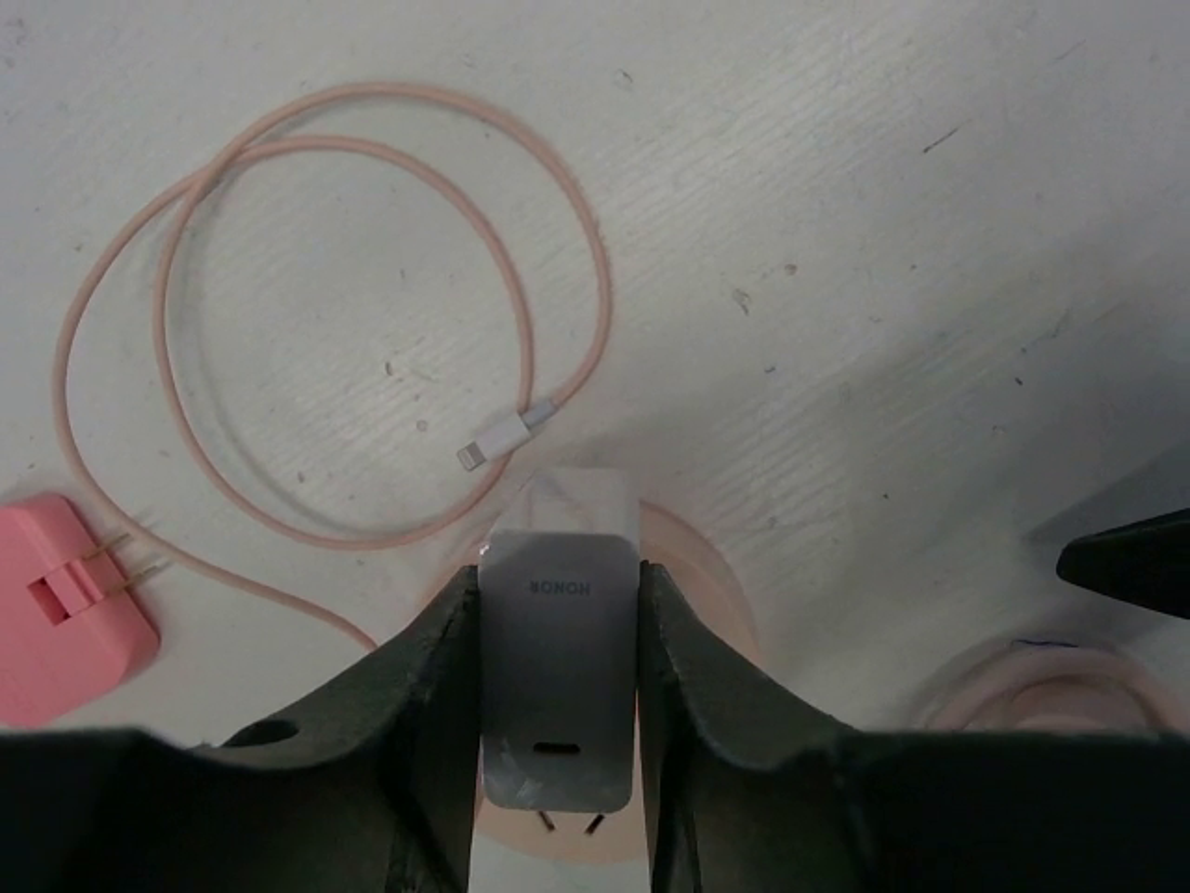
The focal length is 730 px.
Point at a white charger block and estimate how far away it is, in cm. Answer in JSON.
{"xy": [560, 559], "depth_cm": 12.4}
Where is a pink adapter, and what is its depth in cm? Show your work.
Pixel: (77, 633)
Edge pixels: (79, 518), (79, 706)
Size in pixels = 706 - 518 = 188 px
Physical size ~ 5.8 cm
Distance from the camera = focal length * physical size / size in pixels = 730 * 5.8 / 188 = 22.5 cm
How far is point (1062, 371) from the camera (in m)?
0.191
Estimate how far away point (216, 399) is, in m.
0.214
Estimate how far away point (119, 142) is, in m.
0.201
